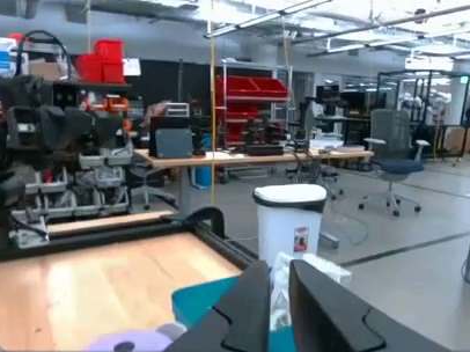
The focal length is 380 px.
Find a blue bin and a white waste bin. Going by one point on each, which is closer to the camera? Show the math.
Blue bin: pixel (193, 299), depth ≈ 44.5 cm
White waste bin: pixel (291, 203), depth ≈ 220.4 cm
Depths: 44.5 < 220.4
Closer to the camera: blue bin
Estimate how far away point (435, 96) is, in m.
5.603
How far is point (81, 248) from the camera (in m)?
0.728
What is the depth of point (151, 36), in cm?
486.5
